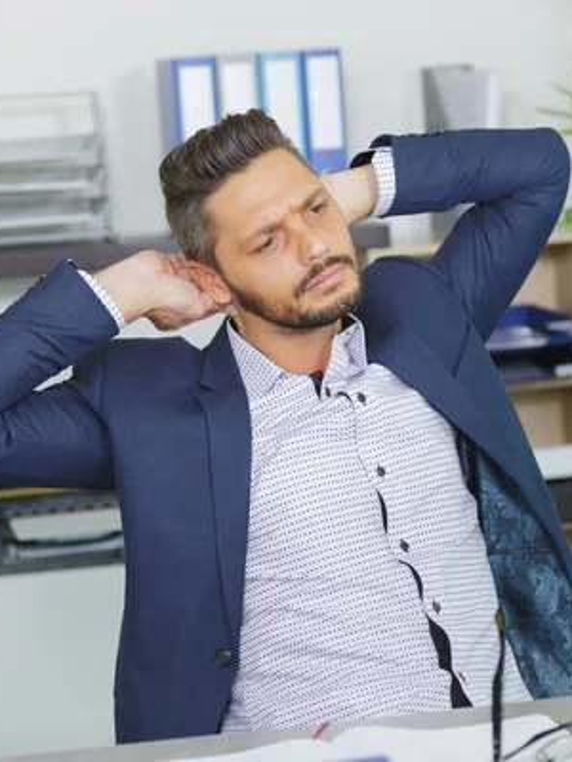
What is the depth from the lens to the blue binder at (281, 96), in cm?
350.0
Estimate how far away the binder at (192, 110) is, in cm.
348.6
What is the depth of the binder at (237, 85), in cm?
349.8
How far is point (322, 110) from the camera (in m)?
3.529
